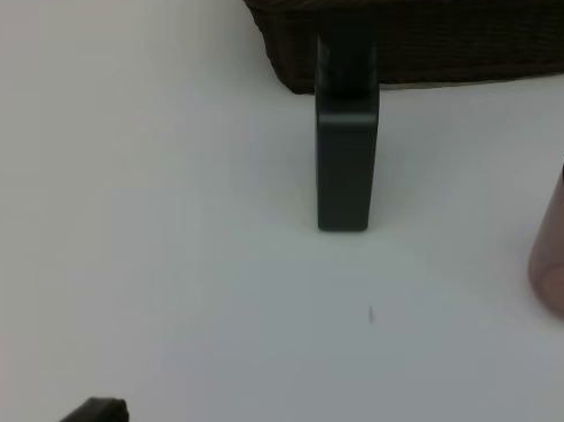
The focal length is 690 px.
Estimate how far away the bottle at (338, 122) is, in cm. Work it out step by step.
Real size ≈ 3.3 cm
Opposite edges: (316, 122), (378, 122)
Size in the image = 378 − 316 = 62 px
Distance = focal length × real size / size in the image = 690 × 3.3 / 62 = 36.7 cm
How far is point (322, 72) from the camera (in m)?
0.368
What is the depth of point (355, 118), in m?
0.364
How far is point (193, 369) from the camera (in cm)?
38.9
